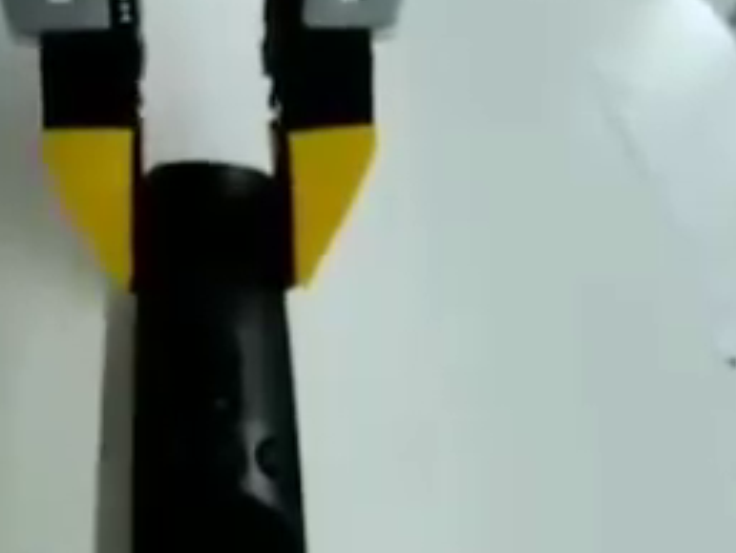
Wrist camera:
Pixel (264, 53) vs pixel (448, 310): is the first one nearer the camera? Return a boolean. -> true
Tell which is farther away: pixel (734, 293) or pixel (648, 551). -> pixel (734, 293)
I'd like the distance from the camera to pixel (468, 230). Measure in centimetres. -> approx. 24.3 cm
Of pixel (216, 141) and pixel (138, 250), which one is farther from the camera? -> pixel (216, 141)
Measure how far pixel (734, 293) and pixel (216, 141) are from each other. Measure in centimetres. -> approx. 32.7 cm
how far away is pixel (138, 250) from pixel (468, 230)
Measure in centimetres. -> approx. 13.9 cm
